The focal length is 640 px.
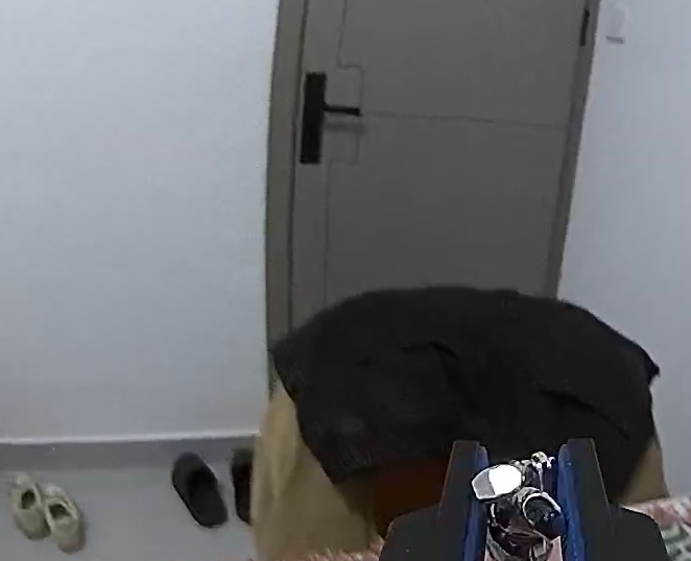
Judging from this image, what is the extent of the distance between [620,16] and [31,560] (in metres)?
2.151

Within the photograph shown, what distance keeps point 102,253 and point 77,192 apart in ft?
0.581

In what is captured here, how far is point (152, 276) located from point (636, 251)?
127.7 centimetres

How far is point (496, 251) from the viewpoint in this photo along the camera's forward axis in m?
1.871

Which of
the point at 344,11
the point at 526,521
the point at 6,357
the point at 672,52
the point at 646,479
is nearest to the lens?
the point at 526,521

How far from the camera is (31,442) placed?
1.788 meters

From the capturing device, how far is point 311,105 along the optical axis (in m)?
1.614

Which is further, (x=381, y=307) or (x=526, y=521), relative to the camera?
(x=381, y=307)

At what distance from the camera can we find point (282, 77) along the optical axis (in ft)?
5.159

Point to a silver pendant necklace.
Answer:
(521,507)

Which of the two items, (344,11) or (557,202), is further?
(557,202)

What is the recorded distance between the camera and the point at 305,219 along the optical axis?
67.67 inches

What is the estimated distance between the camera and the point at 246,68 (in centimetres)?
155.7

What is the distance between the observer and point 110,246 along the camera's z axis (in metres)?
1.647

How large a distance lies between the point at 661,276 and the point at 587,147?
1.646ft

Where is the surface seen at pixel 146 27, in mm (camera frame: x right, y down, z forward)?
(-527, -614, 1473)

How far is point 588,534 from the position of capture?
82mm

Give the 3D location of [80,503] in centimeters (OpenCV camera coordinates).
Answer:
(-81.0, 62.4, 170.2)
